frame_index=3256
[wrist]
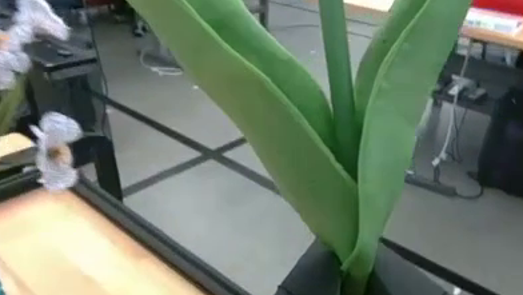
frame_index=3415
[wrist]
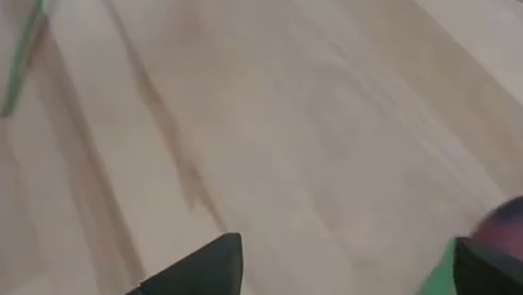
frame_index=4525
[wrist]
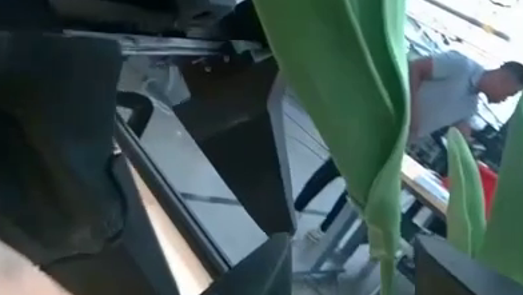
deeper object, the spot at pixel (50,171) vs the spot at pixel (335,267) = spot at pixel (335,267)
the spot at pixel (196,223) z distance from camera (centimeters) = 50.8
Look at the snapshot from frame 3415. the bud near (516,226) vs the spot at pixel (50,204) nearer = bud near (516,226)
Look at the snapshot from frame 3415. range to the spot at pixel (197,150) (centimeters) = 26.4
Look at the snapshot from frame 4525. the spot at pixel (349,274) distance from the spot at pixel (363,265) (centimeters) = 27.5
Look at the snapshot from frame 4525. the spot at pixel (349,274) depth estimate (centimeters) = 273.5
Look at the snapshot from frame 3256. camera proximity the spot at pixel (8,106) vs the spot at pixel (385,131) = spot at pixel (385,131)
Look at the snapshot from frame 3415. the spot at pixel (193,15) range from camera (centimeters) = 32.4
